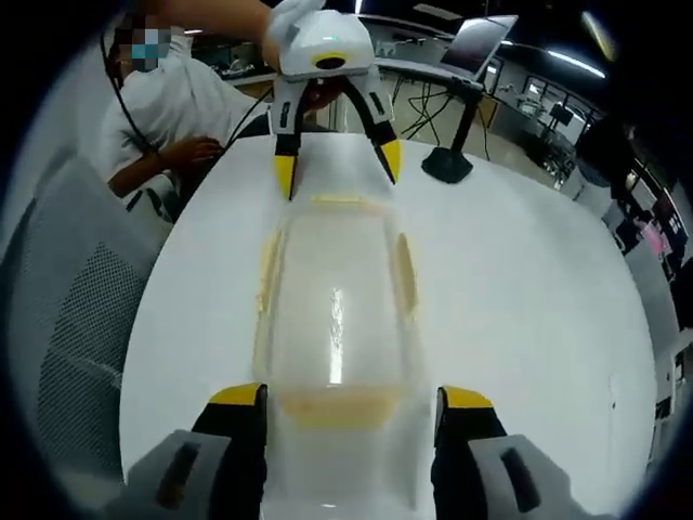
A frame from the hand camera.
Along the camera's viewing axis, the spot at pixel (507, 197) is 295 mm out.
The range from the camera to the black monitor stand seen at (450, 163) is 270 mm.
Comparing the spot at pixel (442, 129) with the spot at pixel (197, 268), the object at greater depth is the spot at pixel (442, 129).
